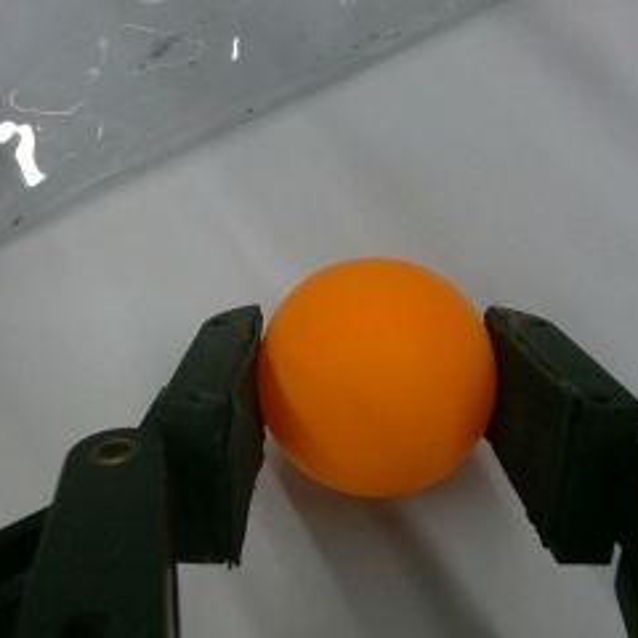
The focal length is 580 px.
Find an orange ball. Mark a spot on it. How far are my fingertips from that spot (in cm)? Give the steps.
Where the fingertips would meet: at (371, 362), depth ≈ 11.2 cm
Orange ball: at (376, 365), depth ≈ 7.3 cm
Forward = object depth − fingertip depth = 7.3 − 11.2 = -3.9 cm
Right of the fingertips ≈ -0.2 cm
Down from the fingertips ≈ -0.2 cm
Total distance = √(forward² + right² + down²) = √((-3.9)² + (-0.2)² + (-0.2)²) = 3.9 cm
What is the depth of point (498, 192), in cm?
13.8
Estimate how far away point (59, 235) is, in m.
0.137
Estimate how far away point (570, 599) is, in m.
0.104
